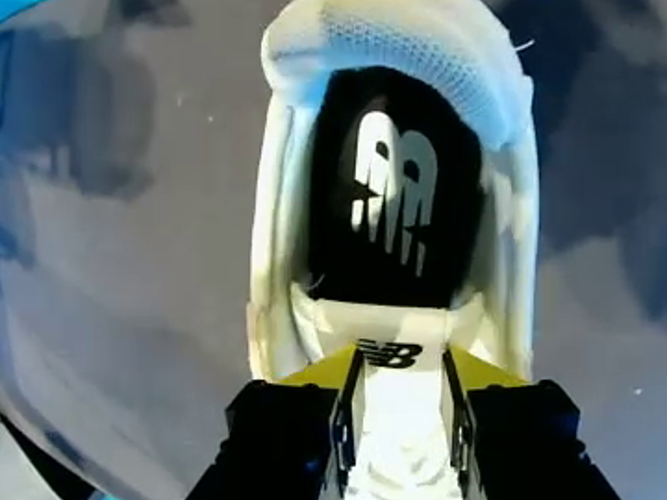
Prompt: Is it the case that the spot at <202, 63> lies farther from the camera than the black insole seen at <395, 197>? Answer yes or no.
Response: Yes

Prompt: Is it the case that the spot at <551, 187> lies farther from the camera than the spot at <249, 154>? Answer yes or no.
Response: No

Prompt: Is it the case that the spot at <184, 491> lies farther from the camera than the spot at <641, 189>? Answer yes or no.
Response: Yes

